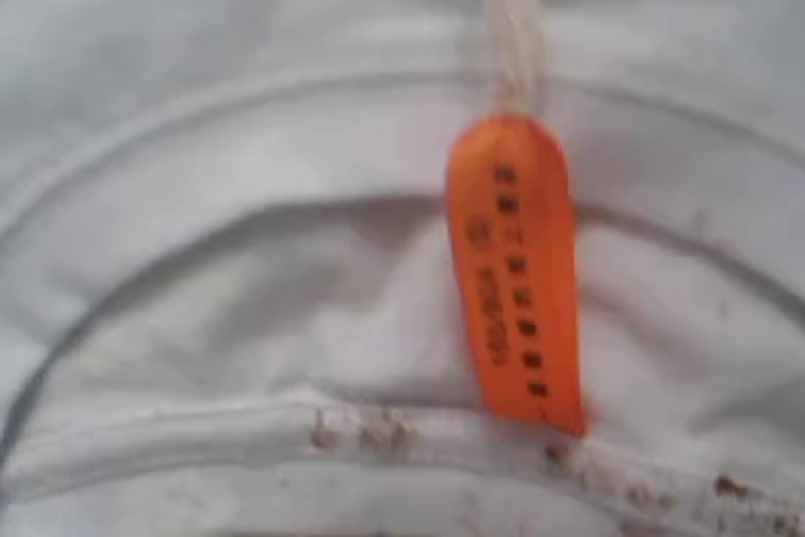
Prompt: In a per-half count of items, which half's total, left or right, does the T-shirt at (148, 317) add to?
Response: Left

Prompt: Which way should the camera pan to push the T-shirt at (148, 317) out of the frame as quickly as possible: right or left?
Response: Right

